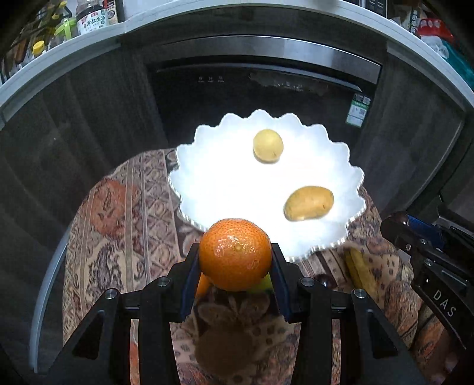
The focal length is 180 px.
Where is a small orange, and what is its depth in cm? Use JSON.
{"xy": [234, 249], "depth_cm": 9.4}
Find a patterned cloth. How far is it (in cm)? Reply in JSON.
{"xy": [129, 232], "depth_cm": 26.0}
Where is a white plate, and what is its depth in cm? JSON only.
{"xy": [219, 181], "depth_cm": 29.6}
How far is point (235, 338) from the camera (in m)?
0.171
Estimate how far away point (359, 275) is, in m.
0.183
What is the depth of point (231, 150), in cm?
32.5
